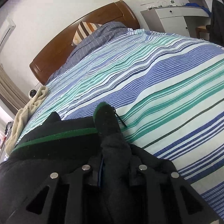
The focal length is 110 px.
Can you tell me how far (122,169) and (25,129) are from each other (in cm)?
66.4

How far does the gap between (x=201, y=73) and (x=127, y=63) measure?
203 mm

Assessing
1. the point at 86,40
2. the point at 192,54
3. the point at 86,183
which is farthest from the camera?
the point at 86,40

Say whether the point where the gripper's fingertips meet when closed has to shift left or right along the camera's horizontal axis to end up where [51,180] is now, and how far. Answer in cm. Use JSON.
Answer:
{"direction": "left", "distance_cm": 5.1}

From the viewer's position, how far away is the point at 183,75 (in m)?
0.129

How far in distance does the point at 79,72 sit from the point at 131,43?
0.353 m

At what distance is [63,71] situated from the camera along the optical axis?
1222mm

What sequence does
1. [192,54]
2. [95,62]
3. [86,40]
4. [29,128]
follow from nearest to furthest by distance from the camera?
1. [192,54]
2. [29,128]
3. [95,62]
4. [86,40]

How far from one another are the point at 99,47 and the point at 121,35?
0.914 ft

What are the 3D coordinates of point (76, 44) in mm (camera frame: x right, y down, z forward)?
(-475, -912, 1168)

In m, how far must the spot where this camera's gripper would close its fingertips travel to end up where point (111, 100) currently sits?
0.105

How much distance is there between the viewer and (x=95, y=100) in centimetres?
24.1

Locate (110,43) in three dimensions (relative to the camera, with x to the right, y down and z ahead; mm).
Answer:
(-23, -627, 828)

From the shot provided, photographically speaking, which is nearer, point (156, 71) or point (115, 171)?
point (115, 171)

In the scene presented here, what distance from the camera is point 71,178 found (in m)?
0.065

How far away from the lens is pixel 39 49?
120.8 cm

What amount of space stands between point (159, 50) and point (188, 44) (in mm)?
88

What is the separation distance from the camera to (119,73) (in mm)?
259

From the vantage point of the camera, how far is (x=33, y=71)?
1.346 m

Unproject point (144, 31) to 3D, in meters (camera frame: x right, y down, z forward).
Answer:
(0.247, -0.633, 0.628)

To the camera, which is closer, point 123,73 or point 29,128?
point 123,73

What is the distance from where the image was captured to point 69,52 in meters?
1.265

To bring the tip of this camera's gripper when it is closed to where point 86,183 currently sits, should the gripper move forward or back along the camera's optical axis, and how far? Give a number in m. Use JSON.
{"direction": "back", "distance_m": 0.062}

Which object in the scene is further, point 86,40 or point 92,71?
point 86,40

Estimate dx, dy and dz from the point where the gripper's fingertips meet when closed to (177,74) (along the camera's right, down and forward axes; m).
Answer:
(0.095, -0.104, 0.011)

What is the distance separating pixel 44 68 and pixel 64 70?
1.580 ft

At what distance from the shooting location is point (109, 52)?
575 millimetres
